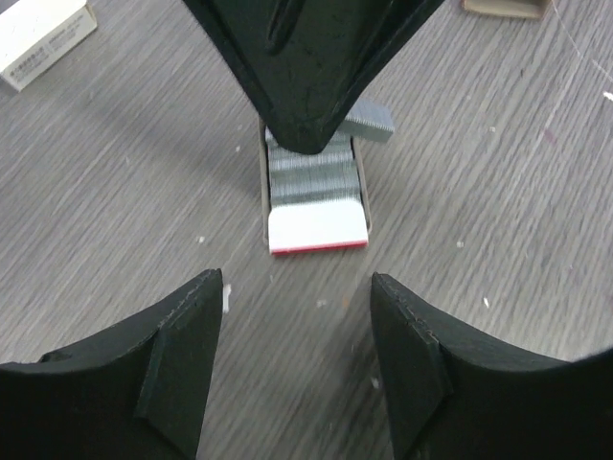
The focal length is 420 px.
<question>Is the camera closer to the surface at [579, 97] than to the surface at [597, 253]? Return a boolean.</question>
<answer>false</answer>
<question>If I'm looking through this camera, how far away is the surface at [68, 306]?</question>
<answer>~16.1 centimeters</answer>
<question>What's the depth to the surface at [34, 243]?</question>
<answer>~17.4 centimeters</answer>
<question>Range to the surface at [73, 91]?</question>
<answer>~20.8 centimeters</answer>
<question>What's the z-distance of the surface at [533, 337] from the camera?</question>
<answer>~14.2 centimeters</answer>
<question>How far away does the surface at [248, 143] sit from the point where this was shot?</question>
<answer>~18.5 centimeters</answer>
<question>Measure the surface at [34, 243] to the surface at [533, 337], straight line.</question>
<answer>~20.0 centimeters</answer>
